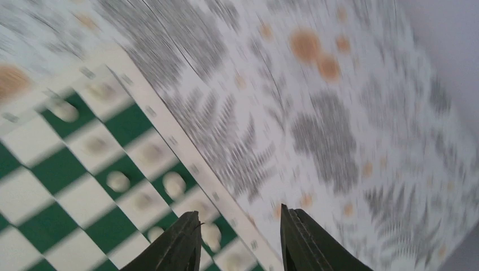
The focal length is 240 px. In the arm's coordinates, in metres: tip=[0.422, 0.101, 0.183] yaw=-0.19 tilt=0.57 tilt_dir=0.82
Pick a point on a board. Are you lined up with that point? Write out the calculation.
Board: pixel (62, 166)
Spot straight below the gripper: (196, 174)
Offset right in the image ≈ -0.124 m
Offset up in the image ≈ 0.012 m
Image right, in the arm's axes = (cos(yaw), sin(yaw)) = (cos(-0.19), sin(-0.19)) = (0.982, -0.189)
Image up, in the arm's axes = (-sin(yaw), cos(yaw)) = (0.189, 0.982)
Move = offset right * image right + offset up * image up = -0.124 * (0.982, -0.189) + 0.012 * (0.189, 0.982) = (-0.119, 0.035) m
New position = tip + move = (0.422, 0.101) + (-0.119, 0.035) = (0.303, 0.136) m
Distance to move = sqrt((-0.119)^2 + 0.035^2) = 0.124 m
Lined up (within 0.02 m)? 0.124 >= 0.02, so no
